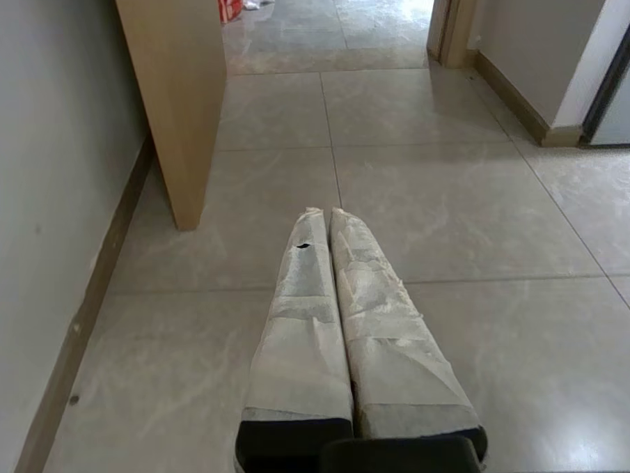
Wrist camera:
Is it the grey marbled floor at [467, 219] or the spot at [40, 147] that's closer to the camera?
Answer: Between the spot at [40, 147] and the grey marbled floor at [467, 219], the nearer to the camera turns out to be the spot at [40, 147].
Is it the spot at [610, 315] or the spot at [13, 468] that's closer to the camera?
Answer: Between the spot at [13, 468] and the spot at [610, 315], the nearer to the camera turns out to be the spot at [13, 468].
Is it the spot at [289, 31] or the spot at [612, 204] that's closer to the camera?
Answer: Between the spot at [612, 204] and the spot at [289, 31], the nearer to the camera turns out to be the spot at [612, 204].
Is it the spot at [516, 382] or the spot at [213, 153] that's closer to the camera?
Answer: Between the spot at [213, 153] and the spot at [516, 382], the nearer to the camera turns out to be the spot at [516, 382].
